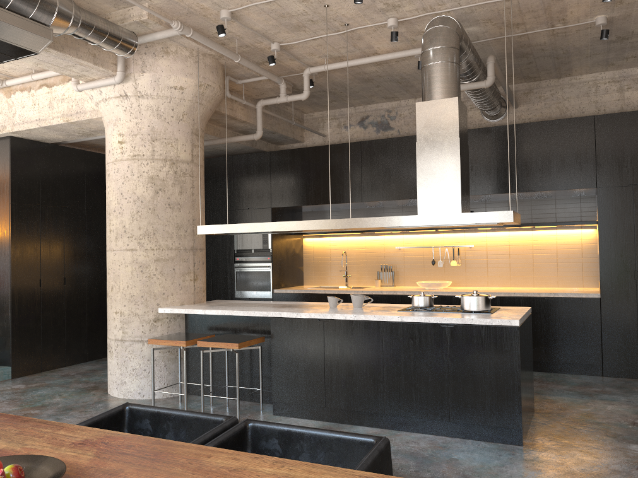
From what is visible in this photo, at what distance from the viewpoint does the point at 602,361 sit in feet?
21.1

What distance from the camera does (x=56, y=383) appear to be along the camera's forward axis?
661 centimetres

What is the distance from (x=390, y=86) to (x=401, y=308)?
3825 mm

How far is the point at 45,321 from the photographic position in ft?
24.1

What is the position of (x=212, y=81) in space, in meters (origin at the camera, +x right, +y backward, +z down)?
(-1.16, -6.14, -1.73)

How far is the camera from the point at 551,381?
6.22 m

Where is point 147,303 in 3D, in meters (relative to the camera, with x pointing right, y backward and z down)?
(-1.78, -5.84, 0.67)

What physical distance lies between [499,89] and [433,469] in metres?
5.83

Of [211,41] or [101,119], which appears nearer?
[211,41]

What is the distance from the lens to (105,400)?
5787mm

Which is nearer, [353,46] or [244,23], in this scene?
[244,23]

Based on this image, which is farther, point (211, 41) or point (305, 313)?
point (211, 41)

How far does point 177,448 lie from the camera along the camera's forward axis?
2119mm

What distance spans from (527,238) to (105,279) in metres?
6.11

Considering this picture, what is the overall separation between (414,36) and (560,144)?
2.21 metres

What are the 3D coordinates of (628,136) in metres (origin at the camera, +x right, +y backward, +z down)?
(3.51, -6.33, -1.16)

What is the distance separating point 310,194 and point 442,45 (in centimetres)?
361

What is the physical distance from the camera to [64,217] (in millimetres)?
7664

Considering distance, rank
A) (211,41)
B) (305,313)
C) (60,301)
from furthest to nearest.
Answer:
(60,301) → (211,41) → (305,313)

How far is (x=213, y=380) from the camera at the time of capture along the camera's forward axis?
5.83m

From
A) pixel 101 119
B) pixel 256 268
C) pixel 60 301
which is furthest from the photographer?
pixel 256 268

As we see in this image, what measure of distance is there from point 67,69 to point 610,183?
19.6 ft

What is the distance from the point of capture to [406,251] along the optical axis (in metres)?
8.49
